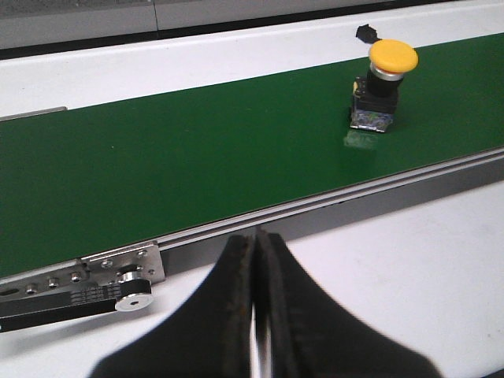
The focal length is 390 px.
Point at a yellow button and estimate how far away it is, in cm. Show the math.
Position in the image: (392, 55)
Edge pixels: (369, 56), (417, 56)
Apparent size = 417 - 369 = 48 px
Physical size: about 3.6 cm
Distance = focal length * physical size / apparent size = 390 * 3.6 / 48 = 29.2 cm
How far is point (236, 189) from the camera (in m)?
0.31
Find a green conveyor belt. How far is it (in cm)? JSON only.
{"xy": [100, 177], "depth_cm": 30.9}
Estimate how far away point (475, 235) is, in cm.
37.7
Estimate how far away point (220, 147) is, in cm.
33.5
